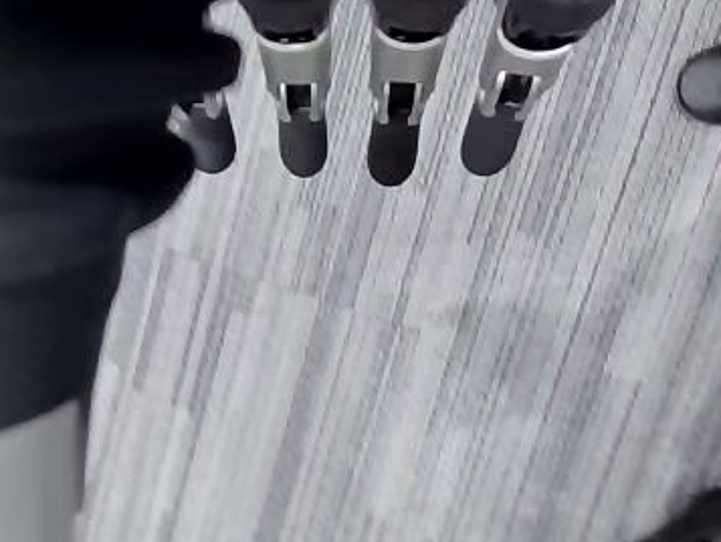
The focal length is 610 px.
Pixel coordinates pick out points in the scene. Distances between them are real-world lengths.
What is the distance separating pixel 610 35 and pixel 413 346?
35.1cm

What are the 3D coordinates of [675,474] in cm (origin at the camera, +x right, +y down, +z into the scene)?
(27.7, 18.0, 57.4)

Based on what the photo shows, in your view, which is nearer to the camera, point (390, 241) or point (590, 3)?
point (590, 3)

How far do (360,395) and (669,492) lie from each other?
0.959 feet

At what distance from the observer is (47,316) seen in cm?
5.7

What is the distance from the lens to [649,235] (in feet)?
1.928

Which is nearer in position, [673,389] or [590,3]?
[590,3]

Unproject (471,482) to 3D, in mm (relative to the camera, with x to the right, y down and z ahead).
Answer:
(108, 210, 621)

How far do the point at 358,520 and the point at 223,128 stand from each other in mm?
584

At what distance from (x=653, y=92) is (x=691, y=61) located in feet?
0.120

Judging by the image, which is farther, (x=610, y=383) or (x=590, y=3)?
(x=610, y=383)

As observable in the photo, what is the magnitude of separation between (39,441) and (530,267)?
0.585m

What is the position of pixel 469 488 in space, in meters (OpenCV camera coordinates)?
(0.107, 0.216, 0.621)

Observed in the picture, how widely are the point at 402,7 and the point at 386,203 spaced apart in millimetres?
537

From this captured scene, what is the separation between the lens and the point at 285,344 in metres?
0.685

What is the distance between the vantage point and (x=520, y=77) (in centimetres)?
13.6

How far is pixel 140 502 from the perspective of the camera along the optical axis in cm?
74.3

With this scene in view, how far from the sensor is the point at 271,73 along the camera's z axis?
0.146 m

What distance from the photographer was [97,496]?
76.4cm

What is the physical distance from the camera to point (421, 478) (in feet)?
2.085

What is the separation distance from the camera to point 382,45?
0.138 m
